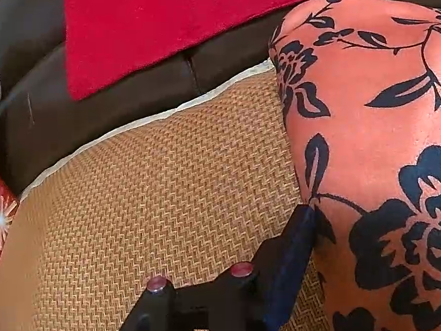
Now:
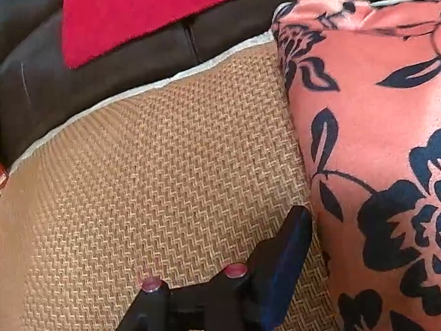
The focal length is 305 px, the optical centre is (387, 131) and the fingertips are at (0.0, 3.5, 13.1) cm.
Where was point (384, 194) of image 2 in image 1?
[374, 214]
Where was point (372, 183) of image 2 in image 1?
[362, 204]
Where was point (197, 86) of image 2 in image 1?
[199, 117]
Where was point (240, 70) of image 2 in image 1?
[240, 101]
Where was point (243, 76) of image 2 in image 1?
[243, 107]
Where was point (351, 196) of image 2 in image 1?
[342, 218]
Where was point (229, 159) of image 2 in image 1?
[231, 190]
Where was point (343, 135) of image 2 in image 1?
[334, 158]
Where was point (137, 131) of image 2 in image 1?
[143, 162]
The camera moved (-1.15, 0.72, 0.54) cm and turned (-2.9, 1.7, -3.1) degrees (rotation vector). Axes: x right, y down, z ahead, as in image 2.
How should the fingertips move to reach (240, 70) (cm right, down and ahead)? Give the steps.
In image 1: (240, 101)
Lens distortion: large, but it has little effect on this depth
Corrected for the turn = (240, 101) rotated by (2.9, -1.7, 3.1) degrees = (230, 76)
Disparity in x = 230 - 240 = -10 px
Pixels from centre = 230 - 387 = -157 px
Depth = (focal length * move right - pixels from centre * move ahead) / disparity = (305 * (-1.15) - (-157) * 0.54) / (-10) = (-350.75 - (-84.78)) / (-10) = -265.97 / (-10) = 26.6 cm
Right of the camera: about -14.1 cm
Down from the camera: about -5.8 cm
From the fingertips = (right, down, depth) - fingertips = (-14.1, -5.8, 26.6) - (0.0, 3.5, 13.1) = (-14.1, -9.3, 13.5) cm
Between the fingers? no
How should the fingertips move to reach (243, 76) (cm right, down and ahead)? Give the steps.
In image 1: (243, 107)
Lens distortion: large, but it has little effect on this depth
Corrected for the turn = (243, 107) rotated by (2.9, -1.7, 3.1) degrees = (233, 83)
Disparity in x = 233 - 243 = -10 px
Pixels from centre = 233 - 387 = -154 px
Depth = (focal length * move right - pixels from centre * move ahead) / disparity = (305 * (-1.15) - (-154) * 0.54) / (-10) = (-350.75 - (-83.16)) / (-10) = -267.59 / (-10) = 26.8 cm
Right of the camera: about -13.8 cm
Down from the camera: about -5.3 cm
From the fingertips = (right, down, depth) - fingertips = (-13.8, -5.3, 26.8) - (0.0, 3.5, 13.1) = (-13.8, -8.8, 13.7) cm
Between the fingers? no
